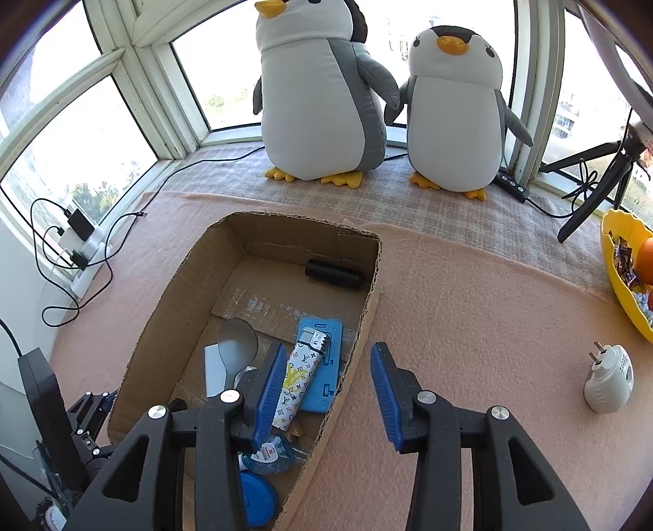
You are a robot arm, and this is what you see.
Prompt: distance from camera to the patterned lighter at (300,378)?
Response: approximately 17.2cm

Prompt: I'm checking: the pink blanket at (469,311) further than 40cm from the camera? (yes/no)
Response: no

Prompt: So how much further back is the black cylinder at (334,274) than the grey spoon at (238,347), then?
Response: approximately 4.2cm

Prompt: Quick one: depth of the cardboard box at (261,245)?
Response: approximately 25.6cm

